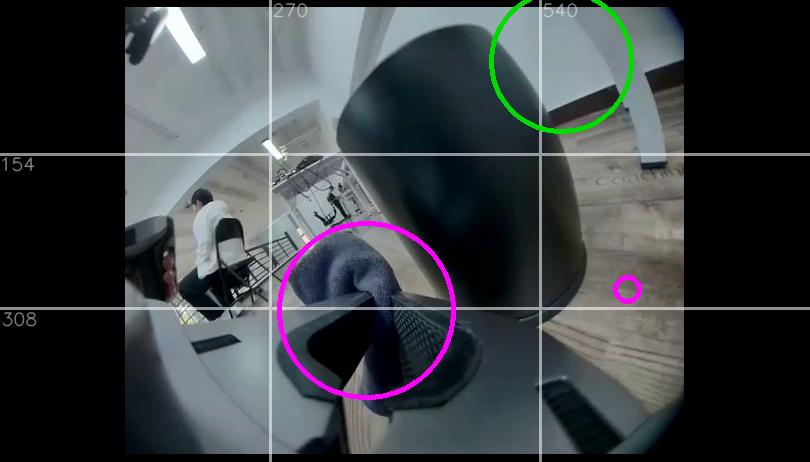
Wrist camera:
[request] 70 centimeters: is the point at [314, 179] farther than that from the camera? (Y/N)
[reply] Y
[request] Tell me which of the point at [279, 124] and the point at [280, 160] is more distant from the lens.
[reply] The point at [280, 160]
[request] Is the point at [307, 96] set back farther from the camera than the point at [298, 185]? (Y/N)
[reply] Y
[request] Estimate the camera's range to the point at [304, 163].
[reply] 120 centimeters
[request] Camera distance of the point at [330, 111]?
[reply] 187 centimeters
